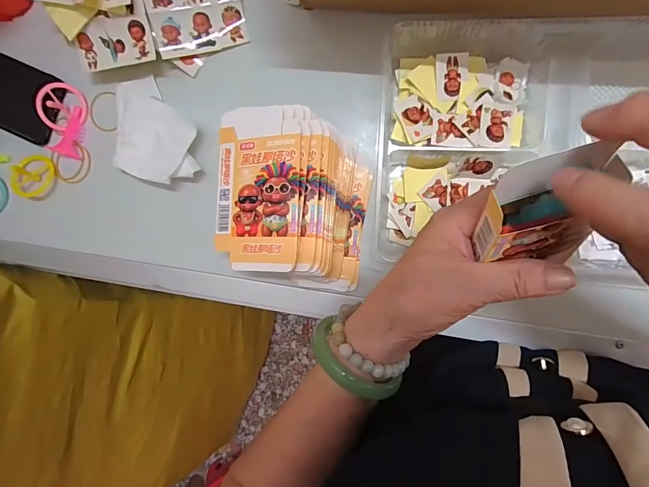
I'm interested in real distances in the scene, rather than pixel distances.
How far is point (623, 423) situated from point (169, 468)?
0.842 m

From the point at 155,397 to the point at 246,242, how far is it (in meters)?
0.503

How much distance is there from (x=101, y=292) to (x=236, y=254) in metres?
0.306

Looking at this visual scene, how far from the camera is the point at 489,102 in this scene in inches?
12.80

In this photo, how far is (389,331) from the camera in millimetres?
230

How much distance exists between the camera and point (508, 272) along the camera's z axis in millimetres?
206

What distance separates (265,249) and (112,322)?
359 mm

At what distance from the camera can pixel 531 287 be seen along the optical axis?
20.3cm

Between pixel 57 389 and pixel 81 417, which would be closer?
pixel 57 389

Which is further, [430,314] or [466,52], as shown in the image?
[466,52]

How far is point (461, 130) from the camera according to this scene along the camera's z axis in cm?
32.5

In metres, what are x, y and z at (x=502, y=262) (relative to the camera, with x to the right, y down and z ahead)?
(0.104, 0.011, 0.211)

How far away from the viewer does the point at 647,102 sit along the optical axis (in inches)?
5.44

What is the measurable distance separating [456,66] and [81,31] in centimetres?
36.5

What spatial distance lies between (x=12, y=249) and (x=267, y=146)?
35.4 centimetres

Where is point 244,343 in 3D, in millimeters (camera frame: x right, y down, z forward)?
(-200, 250, 901)

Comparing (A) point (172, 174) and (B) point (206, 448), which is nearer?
(A) point (172, 174)

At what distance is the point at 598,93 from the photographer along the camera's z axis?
32.6cm

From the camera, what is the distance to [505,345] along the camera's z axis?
34.0 cm

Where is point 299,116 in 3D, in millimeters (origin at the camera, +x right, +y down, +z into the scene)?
(-22, -112, 320)

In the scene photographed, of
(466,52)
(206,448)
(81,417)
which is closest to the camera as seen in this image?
(466,52)

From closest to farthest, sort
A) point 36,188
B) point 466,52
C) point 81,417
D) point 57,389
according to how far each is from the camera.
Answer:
1. point 466,52
2. point 36,188
3. point 57,389
4. point 81,417

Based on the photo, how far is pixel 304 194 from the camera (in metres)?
0.310
